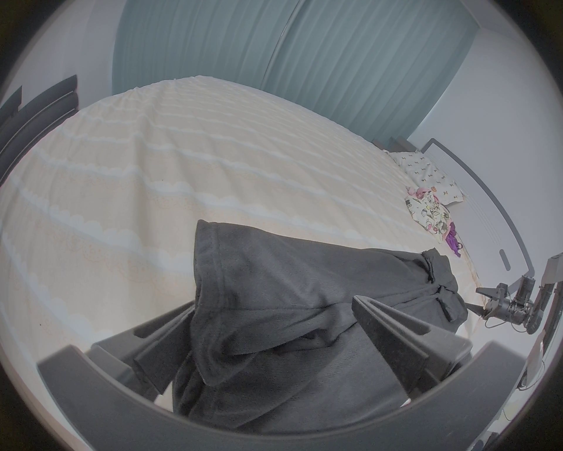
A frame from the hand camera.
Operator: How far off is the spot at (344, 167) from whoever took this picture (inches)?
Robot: 14.9
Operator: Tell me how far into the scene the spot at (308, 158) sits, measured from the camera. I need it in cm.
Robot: 31.4
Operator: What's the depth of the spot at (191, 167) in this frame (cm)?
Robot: 16.7
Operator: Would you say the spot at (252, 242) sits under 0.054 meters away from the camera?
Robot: nope
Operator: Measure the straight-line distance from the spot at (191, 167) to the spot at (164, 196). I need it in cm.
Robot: 5.8
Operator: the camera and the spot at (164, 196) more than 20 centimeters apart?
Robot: nope
